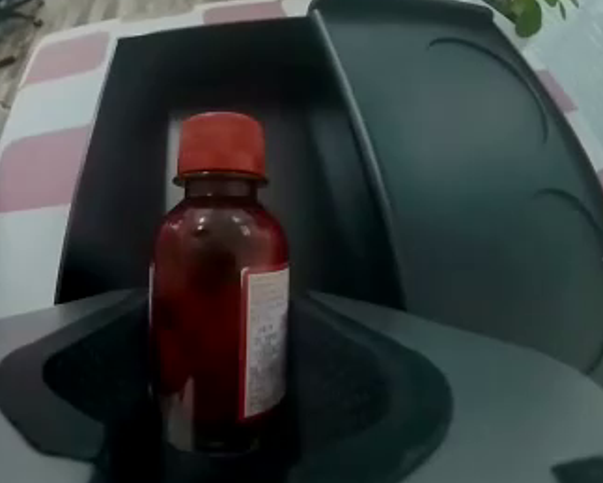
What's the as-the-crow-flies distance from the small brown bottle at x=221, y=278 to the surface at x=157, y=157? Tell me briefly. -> 11.5 cm
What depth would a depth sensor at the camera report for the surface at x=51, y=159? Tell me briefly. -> Estimated at 13.8 cm.
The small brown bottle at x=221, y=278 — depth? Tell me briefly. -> 8.0 cm from the camera.
